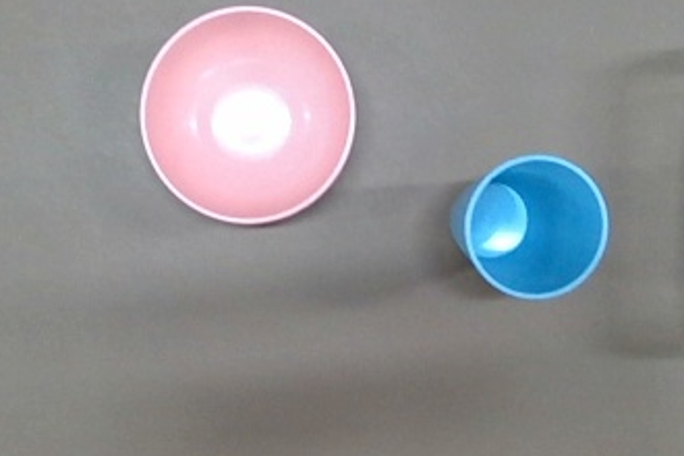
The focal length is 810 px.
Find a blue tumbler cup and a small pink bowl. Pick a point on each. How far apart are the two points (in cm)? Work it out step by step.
Blue tumbler cup: at (533, 229), depth: about 55.3 cm
Small pink bowl: at (247, 115), depth: about 54.7 cm
Difference across the image: about 21.1 cm
Depth difference = 55.3 - 54.7 = 0.6 cm
Total distance = sqrt(difference across the image^2 + depth difference^2) = sqrt(21.1^2 + 0.6^2) = 21.1 cm
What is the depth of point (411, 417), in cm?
58.1
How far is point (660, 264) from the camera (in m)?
0.574
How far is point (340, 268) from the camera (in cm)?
57.1
